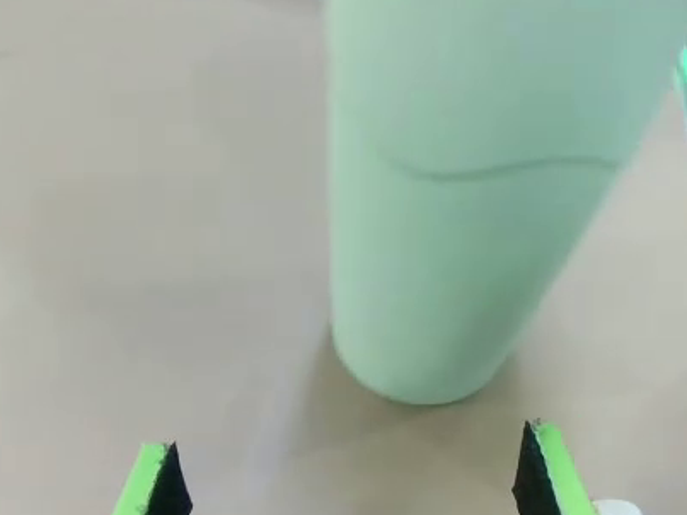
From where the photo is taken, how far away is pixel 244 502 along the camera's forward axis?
0.186 meters

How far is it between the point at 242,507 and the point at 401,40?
0.486 feet

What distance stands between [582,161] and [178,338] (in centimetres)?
16.0

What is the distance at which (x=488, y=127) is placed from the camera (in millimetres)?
113

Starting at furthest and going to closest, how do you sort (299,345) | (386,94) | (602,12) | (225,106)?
(225,106) → (299,345) → (386,94) → (602,12)

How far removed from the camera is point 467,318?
169mm

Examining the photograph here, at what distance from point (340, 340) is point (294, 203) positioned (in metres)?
0.080

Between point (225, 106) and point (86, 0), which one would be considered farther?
point (86, 0)

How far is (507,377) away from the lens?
0.726 ft

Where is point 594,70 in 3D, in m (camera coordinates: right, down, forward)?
(0.045, -0.033, 0.101)

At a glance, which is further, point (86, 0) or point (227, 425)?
point (86, 0)

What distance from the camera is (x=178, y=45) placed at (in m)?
0.357

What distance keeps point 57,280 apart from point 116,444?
8.1 centimetres

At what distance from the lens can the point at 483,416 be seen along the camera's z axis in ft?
0.690

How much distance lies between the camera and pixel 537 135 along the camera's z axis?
114 millimetres

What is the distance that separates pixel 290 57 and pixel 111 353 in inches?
8.36

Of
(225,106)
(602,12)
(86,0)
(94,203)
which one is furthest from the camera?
(86,0)

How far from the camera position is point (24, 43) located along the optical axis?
0.362m

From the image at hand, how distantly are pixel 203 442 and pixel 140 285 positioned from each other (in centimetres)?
7.4

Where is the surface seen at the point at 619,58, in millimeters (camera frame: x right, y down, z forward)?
(50, -35, 99)

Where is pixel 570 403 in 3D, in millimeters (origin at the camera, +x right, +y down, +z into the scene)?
(85, 54, 215)

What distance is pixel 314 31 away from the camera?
373mm
